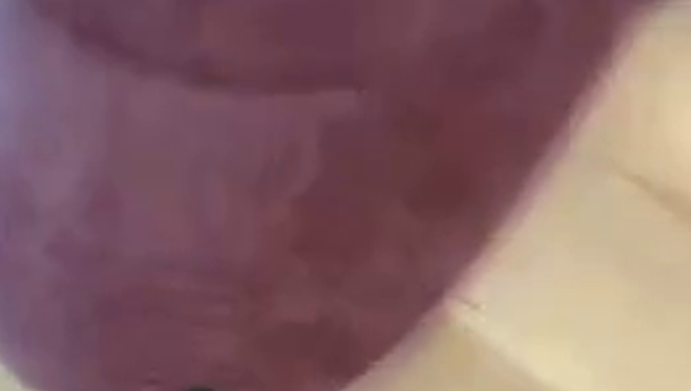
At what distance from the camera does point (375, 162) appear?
6.9 in

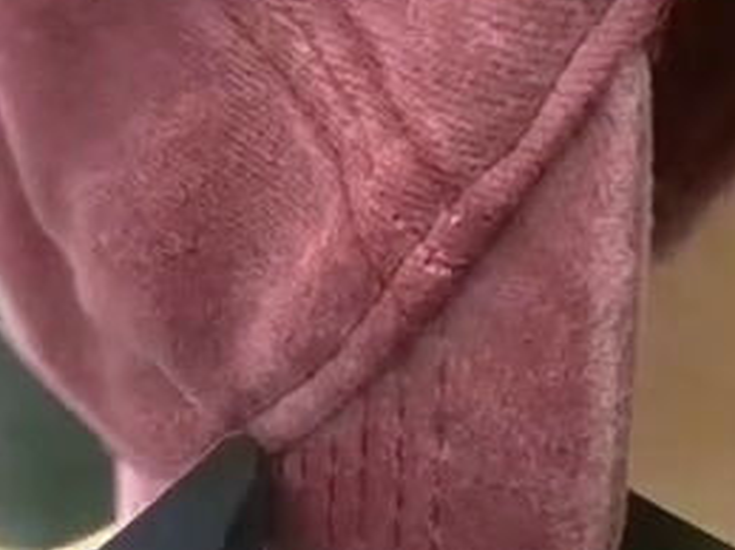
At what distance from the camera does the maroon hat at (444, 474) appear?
3.4 in

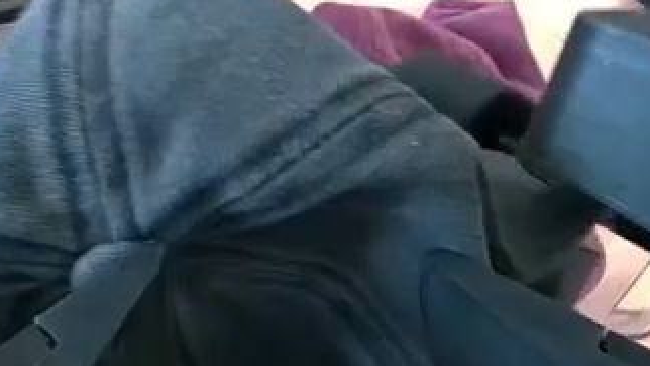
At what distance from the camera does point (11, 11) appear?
13.0 in

